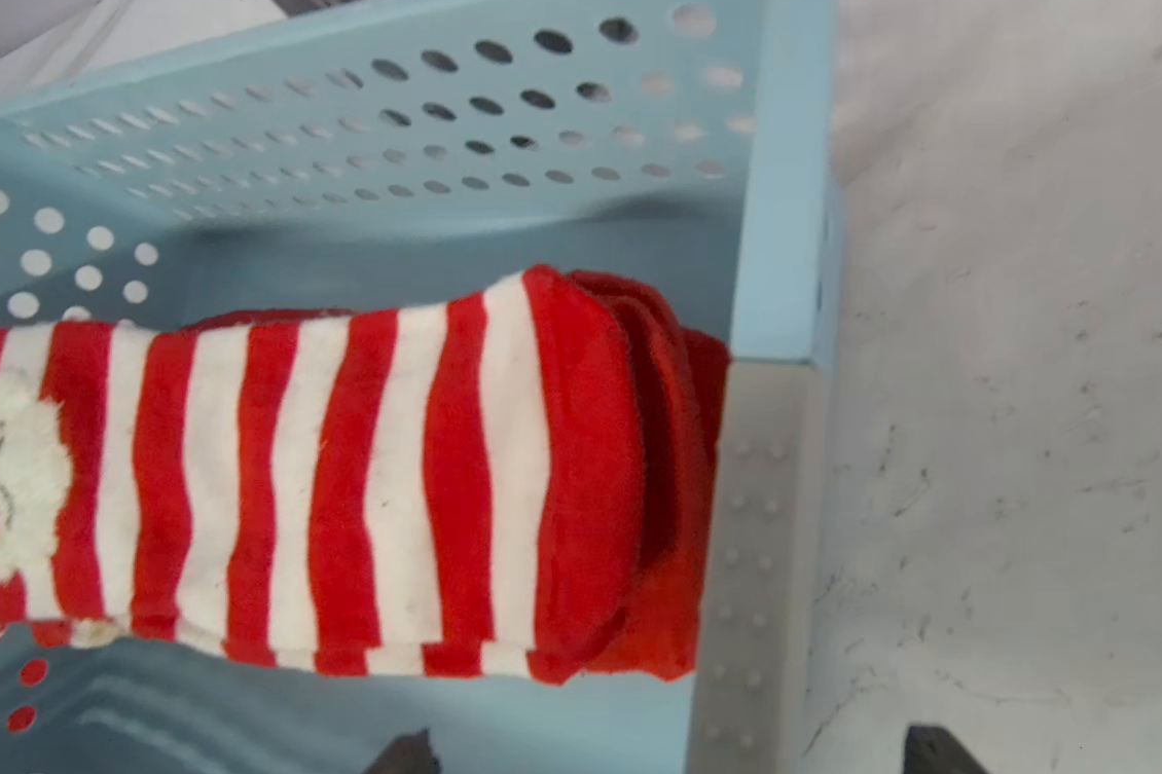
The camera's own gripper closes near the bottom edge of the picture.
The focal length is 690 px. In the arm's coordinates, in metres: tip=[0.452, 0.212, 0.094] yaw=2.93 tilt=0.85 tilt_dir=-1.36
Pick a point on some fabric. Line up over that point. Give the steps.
Fabric: pixel (418, 488)
Spot straight below the gripper: (801, 702)
Offset right in the image ≈ -0.070 m
Offset up in the image ≈ 0.042 m
Image right, in the arm's axes = (cos(yaw), sin(yaw)) = (cos(2.93), sin(2.93)) = (-0.978, 0.210)
Image up, in the arm's axes = (-sin(yaw), cos(yaw)) = (-0.210, -0.978)
Move = offset right × image right + offset up × image up = -0.070 × (-0.978, 0.210) + 0.042 × (-0.210, -0.978) = (0.060, -0.056) m
Goal = tip + move = (0.452, 0.212) + (0.060, -0.056) = (0.512, 0.156) m
Distance to move = √(0.060² + (-0.056)²) = 0.082 m
Lined up already (within 0.02 m)? 0.082 ≥ 0.02, so no
